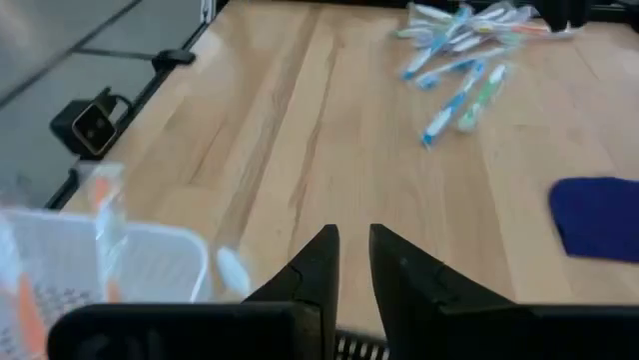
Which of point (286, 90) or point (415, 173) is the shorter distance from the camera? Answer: point (415, 173)
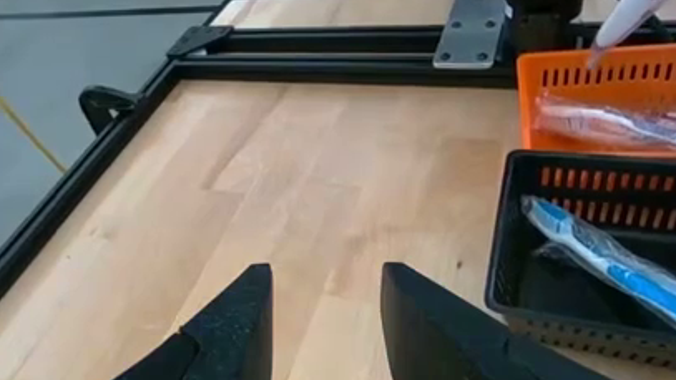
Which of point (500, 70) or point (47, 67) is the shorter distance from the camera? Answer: point (500, 70)
